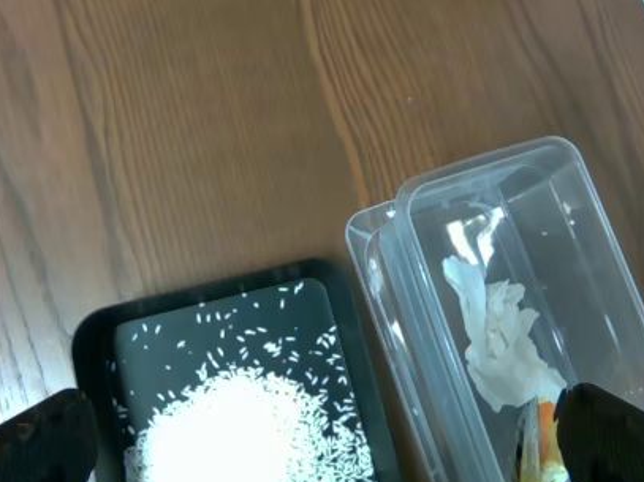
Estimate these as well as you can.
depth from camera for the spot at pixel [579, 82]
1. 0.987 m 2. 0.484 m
2
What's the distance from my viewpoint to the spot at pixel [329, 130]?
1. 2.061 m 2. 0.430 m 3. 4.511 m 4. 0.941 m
2
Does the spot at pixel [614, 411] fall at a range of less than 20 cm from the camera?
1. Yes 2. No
1
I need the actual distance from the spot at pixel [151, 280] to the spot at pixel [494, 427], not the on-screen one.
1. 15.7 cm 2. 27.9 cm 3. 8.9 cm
2
